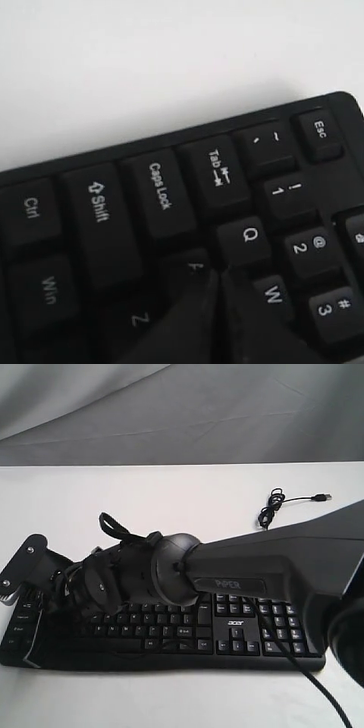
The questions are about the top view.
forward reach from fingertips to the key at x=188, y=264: 0.6 inches
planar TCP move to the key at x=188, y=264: 0.3 inches to the left / 0.4 inches up
